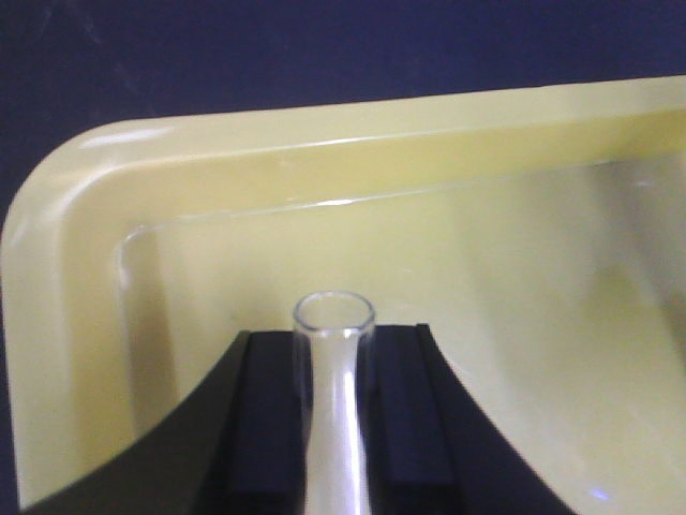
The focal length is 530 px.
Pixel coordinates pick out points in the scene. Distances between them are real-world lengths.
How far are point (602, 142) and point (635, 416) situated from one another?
110mm

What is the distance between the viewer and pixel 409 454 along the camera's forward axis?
7.5 centimetres

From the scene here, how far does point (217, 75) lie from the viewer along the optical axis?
20.0cm

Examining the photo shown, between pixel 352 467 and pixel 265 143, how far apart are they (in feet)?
0.342

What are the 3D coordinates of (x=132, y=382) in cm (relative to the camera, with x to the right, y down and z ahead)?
(-6.2, 4.6, 16.6)

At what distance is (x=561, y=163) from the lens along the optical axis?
0.737 feet

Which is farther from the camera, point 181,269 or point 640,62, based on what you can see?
point 640,62

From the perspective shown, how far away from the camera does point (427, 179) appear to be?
20.4 centimetres

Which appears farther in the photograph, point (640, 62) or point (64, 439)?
point (640, 62)

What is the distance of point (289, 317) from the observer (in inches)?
7.30

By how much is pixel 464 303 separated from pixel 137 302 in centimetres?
11.8

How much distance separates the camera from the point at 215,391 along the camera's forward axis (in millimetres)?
85

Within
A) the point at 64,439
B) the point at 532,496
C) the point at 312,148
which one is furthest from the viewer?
the point at 312,148

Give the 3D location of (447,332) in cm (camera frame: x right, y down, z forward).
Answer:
(4.3, 3.7, 19.9)

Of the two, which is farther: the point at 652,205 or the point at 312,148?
the point at 652,205

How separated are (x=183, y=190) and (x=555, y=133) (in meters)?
0.138

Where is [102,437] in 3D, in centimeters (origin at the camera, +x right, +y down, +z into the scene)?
(-6.4, 5.7, 14.8)

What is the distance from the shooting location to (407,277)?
0.201m

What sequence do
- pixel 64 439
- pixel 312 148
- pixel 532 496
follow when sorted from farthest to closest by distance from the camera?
1. pixel 312 148
2. pixel 64 439
3. pixel 532 496

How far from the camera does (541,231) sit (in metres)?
0.220

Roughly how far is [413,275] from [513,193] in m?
0.058

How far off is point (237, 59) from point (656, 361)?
0.681 ft

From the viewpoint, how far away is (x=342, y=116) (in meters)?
0.175
